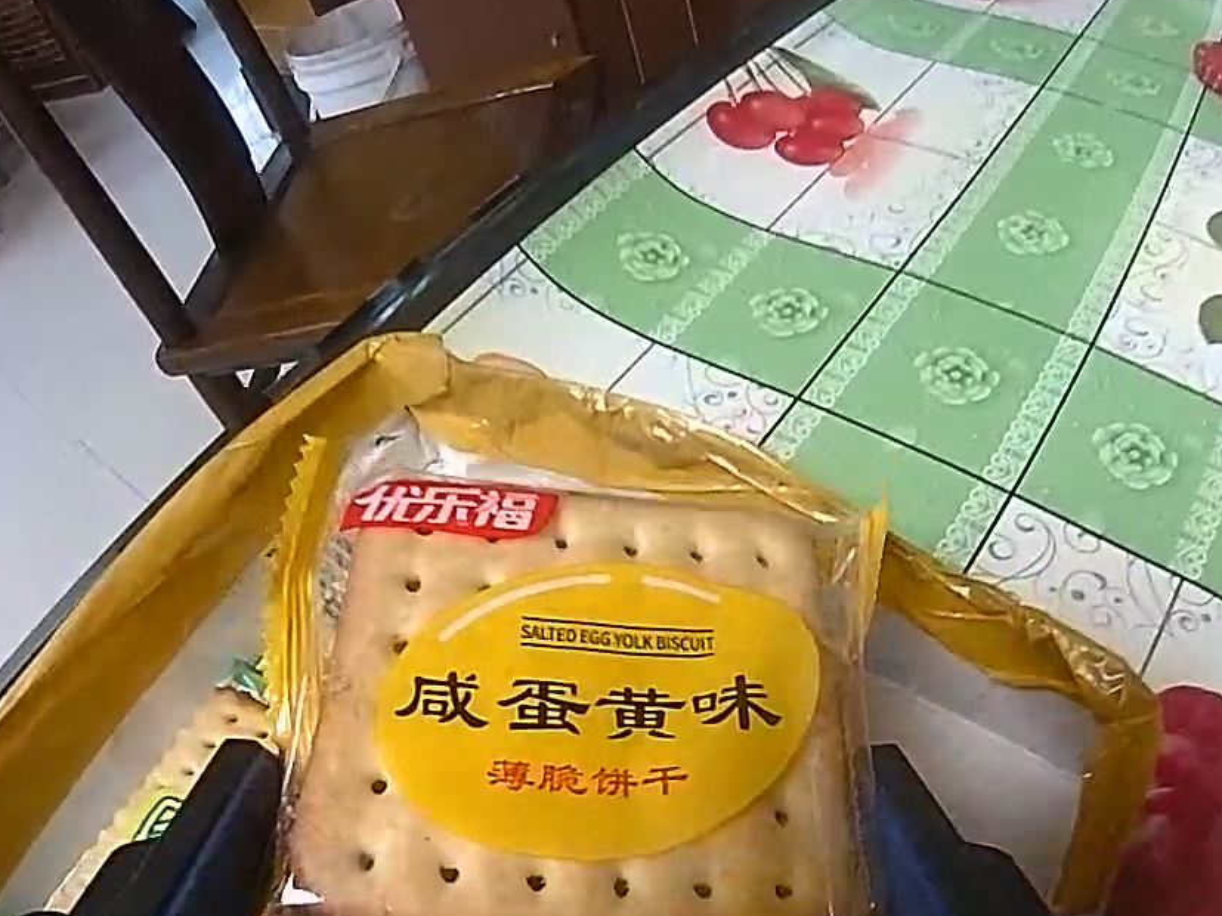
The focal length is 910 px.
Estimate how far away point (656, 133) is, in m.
0.29
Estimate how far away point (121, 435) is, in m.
1.59
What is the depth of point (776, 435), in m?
0.22
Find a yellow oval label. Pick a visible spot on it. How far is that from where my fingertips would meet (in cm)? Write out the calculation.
Where the fingertips would meet: pixel (558, 762), depth: about 12.9 cm
Yellow oval label: pixel (605, 711), depth: about 10.7 cm
Forward = object depth - fingertip depth = 10.7 - 12.9 = -2.2 cm
Right of the fingertips: about 0.5 cm
Down from the fingertips: about -1.3 cm
Distance = sqrt(forward^2 + right^2 + down^2) = sqrt((-2.2)^2 + 0.5^2 + (-1.3)^2) = 2.6 cm
